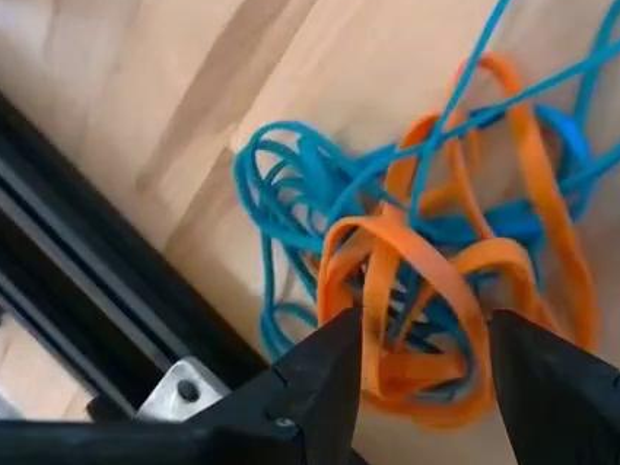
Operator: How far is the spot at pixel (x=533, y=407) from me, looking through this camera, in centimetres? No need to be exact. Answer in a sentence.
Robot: The z-distance from the camera to the spot at pixel (x=533, y=407) is 8 cm.
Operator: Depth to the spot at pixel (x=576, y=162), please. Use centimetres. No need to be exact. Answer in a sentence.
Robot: The spot at pixel (x=576, y=162) is at a depth of 10 cm.
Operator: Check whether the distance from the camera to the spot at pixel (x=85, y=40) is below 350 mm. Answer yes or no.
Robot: Yes.
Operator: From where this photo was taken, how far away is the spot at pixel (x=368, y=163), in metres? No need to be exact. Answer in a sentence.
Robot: The estimated depth of the spot at pixel (x=368, y=163) from the camera is 0.13 m.
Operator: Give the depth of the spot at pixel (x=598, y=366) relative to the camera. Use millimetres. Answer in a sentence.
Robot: Looking through the camera, the spot at pixel (x=598, y=366) is about 70 mm away.
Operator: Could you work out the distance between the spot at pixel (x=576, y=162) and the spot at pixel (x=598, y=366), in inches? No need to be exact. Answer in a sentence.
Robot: The 3D distance between the spot at pixel (x=576, y=162) and the spot at pixel (x=598, y=366) comes to 2 in.
